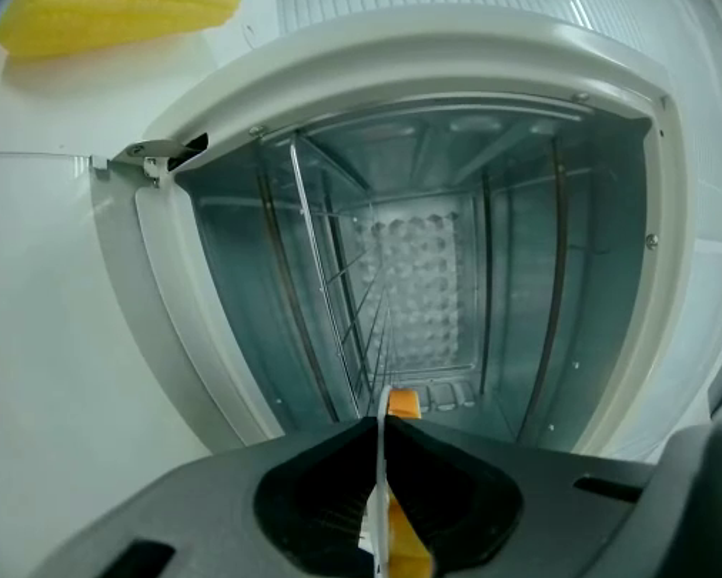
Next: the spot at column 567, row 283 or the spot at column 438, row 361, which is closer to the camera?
the spot at column 567, row 283
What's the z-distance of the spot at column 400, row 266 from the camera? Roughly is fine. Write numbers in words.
thirty-two centimetres
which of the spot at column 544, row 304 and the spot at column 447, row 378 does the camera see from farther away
the spot at column 447, row 378
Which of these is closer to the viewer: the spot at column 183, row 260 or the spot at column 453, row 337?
the spot at column 183, row 260
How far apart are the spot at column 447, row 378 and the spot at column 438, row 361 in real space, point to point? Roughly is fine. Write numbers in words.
three centimetres
